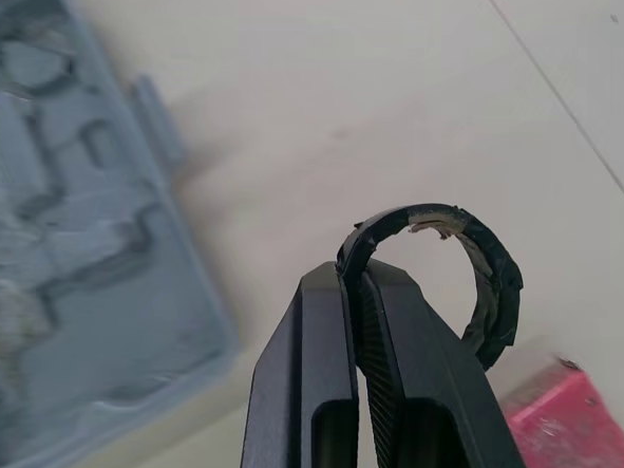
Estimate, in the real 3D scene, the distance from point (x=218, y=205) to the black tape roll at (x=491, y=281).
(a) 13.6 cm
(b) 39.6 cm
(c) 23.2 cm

a

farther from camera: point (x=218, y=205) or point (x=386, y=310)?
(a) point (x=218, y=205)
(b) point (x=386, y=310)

a

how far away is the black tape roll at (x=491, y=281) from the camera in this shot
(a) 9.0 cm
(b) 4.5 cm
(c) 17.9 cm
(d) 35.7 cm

a

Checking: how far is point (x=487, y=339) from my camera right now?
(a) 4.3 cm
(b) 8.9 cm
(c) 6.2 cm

b

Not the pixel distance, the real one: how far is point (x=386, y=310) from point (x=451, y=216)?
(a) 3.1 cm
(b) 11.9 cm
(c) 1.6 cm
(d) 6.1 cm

a

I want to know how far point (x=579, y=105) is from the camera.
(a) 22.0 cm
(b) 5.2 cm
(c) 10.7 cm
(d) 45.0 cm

a

